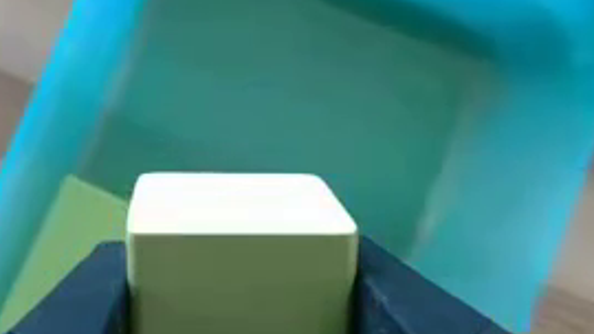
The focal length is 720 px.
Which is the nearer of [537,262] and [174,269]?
[174,269]

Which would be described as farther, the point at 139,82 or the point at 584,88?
the point at 139,82

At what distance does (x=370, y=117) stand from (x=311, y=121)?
2.0 centimetres

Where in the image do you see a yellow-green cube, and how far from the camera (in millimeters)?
(243, 269), 89 millimeters

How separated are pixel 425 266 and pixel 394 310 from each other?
16.4 cm

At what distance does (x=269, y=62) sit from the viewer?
239 mm

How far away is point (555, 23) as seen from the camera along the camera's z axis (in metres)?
0.21

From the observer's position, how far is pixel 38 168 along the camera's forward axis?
17.8cm

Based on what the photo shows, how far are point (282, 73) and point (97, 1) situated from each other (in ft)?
0.26

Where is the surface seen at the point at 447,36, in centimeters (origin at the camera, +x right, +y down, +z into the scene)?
(4.7, -4.3, 24.5)

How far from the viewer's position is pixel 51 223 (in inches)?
7.61

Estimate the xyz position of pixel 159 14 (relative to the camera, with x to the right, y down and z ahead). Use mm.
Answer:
(-46, -51, 234)

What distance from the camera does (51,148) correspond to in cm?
18.4

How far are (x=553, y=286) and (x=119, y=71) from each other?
157 mm

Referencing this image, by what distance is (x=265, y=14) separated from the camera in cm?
24.0

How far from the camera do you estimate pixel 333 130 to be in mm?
242

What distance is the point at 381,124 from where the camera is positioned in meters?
0.24
